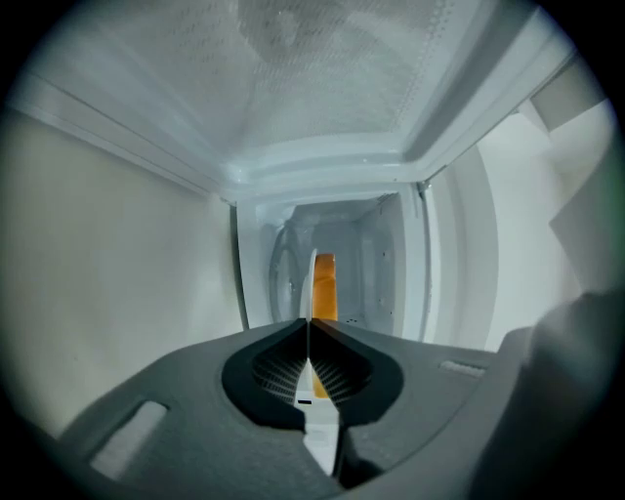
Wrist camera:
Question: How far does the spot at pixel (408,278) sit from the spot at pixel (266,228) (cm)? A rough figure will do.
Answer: 20

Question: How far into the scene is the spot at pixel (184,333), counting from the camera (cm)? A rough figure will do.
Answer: 10

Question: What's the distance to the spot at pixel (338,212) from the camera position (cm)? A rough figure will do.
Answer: 34

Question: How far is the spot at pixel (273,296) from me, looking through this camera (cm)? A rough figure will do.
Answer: 21

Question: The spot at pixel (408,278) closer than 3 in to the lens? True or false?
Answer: False

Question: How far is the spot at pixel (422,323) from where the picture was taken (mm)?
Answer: 156

